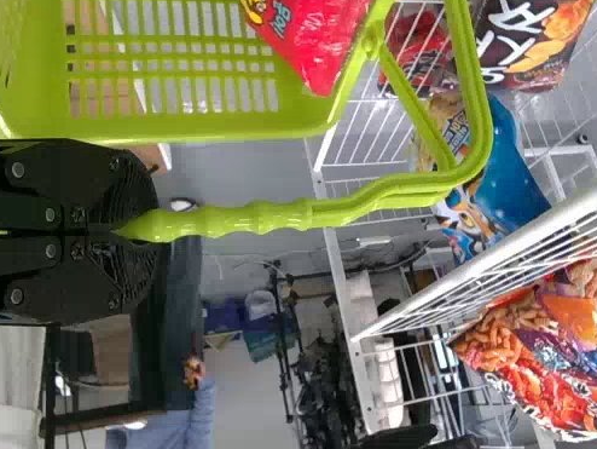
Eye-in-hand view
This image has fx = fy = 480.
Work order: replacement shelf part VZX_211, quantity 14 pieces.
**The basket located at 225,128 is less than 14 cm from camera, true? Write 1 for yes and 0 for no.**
0

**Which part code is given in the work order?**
The part code in the work order is VZX_211.

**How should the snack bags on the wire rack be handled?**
Hold them gently by the edges so the contents aren't crushed and the packaging doesn't burst.

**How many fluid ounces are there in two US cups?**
Two US cups hold 16 US fluid ounces.

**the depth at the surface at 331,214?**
18.3 cm

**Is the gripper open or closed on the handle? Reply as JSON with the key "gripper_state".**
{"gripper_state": "closed"}

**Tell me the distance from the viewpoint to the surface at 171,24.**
34.9 cm

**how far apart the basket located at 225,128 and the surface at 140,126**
5.7 cm

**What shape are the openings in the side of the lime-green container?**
Narrow, elongated slots

